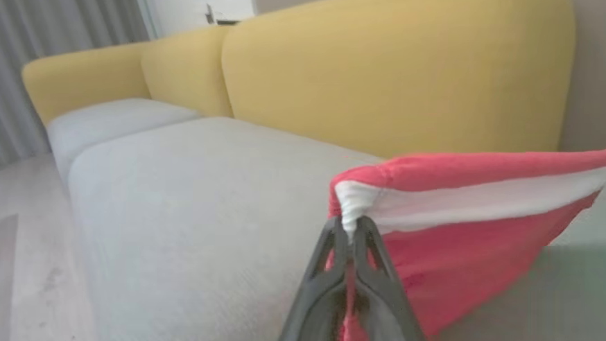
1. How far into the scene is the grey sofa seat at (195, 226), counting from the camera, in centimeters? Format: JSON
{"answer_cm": 51.7}
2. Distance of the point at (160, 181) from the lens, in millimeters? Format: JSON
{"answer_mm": 718}
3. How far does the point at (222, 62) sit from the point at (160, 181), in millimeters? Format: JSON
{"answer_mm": 786}
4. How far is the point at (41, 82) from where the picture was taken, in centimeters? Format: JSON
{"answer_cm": 215.3}
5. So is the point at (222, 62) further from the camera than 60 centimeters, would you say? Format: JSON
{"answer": true}
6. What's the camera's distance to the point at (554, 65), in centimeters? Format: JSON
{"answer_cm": 58.8}
